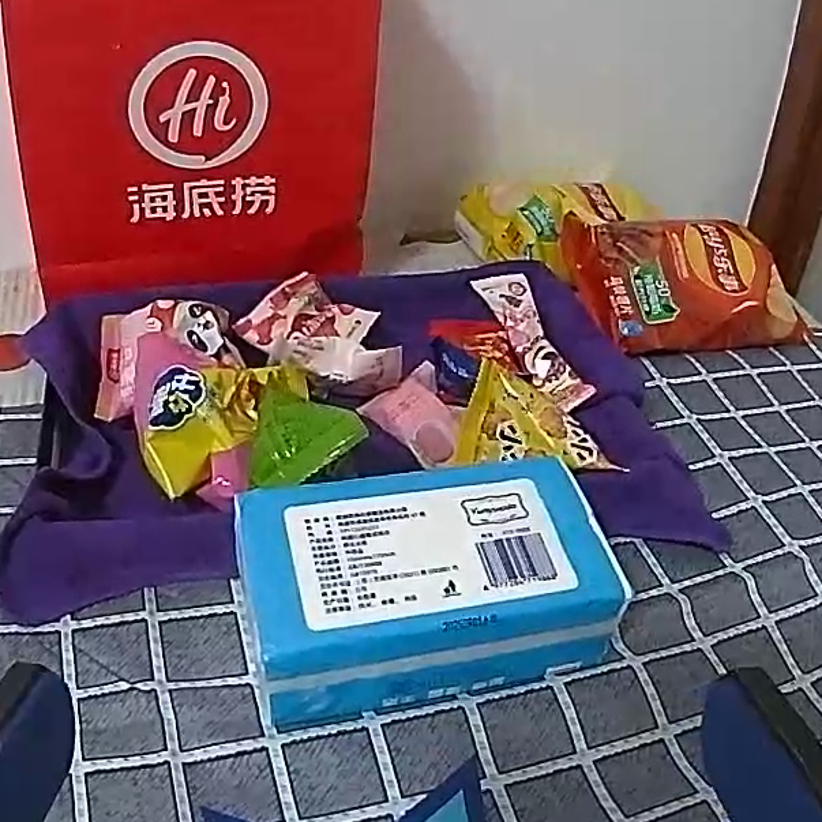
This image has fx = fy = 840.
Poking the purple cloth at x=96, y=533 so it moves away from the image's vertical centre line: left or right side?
Right

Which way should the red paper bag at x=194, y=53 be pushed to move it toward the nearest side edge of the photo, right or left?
Left

